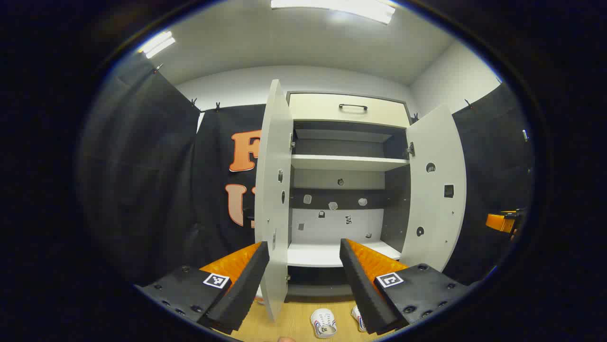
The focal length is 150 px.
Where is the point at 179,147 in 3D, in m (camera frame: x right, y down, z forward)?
(-0.837, -0.204, 0.764)

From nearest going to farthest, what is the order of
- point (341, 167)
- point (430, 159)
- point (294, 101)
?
1. point (430, 159)
2. point (294, 101)
3. point (341, 167)

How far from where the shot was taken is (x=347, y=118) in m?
0.549

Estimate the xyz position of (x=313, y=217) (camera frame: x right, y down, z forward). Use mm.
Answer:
(56, 285, 826)

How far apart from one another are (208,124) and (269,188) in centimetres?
112.4

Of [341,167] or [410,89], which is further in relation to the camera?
[410,89]

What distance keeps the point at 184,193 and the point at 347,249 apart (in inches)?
42.50

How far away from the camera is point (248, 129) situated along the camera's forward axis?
103.4 centimetres

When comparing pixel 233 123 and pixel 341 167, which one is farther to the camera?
pixel 233 123

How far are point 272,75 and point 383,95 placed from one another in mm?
1544

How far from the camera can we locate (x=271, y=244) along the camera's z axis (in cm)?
30.7

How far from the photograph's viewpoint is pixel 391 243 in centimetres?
60.6

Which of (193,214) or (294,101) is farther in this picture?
(193,214)

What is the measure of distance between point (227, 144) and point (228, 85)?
143.6 cm

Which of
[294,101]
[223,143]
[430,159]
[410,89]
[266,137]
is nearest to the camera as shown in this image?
[266,137]

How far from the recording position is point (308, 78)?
1635mm

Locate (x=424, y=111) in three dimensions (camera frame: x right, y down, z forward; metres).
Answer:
(1.722, -0.997, 1.471)

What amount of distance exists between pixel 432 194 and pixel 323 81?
1.920 metres

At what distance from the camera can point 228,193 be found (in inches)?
39.38

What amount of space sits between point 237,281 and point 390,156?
856 mm

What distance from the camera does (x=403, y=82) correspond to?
1609 mm

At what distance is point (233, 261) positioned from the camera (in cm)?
9.6

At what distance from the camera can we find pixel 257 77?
165.2 centimetres
